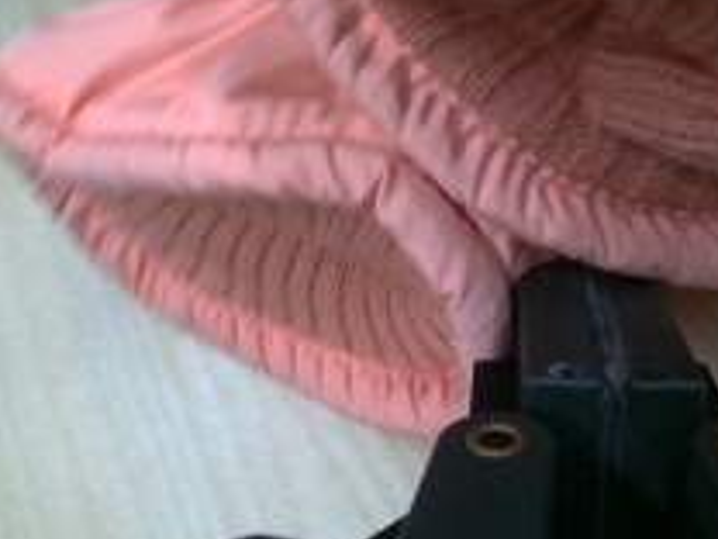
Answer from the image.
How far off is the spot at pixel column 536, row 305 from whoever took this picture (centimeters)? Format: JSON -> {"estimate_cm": 8.5}
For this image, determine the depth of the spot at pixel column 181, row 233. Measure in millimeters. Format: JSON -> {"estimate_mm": 125}
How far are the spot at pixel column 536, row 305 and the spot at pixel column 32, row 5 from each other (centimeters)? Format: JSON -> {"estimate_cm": 16.7}
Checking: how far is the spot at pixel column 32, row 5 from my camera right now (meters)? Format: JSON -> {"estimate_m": 0.201}
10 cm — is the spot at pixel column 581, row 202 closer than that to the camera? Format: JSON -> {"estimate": true}
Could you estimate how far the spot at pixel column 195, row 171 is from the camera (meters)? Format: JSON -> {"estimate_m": 0.103}
